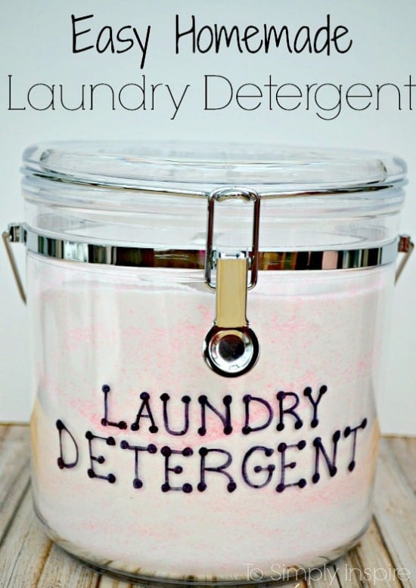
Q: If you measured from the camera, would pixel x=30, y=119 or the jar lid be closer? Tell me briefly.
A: Closer: the jar lid
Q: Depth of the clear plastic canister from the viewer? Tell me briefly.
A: About 515 mm from the camera.
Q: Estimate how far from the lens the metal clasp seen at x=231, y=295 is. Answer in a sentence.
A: The metal clasp seen at x=231, y=295 sits about 505 mm away.
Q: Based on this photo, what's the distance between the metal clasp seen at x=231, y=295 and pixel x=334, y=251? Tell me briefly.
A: Estimated: 60 mm.
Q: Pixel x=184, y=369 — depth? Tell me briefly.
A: Estimated at 526 mm.
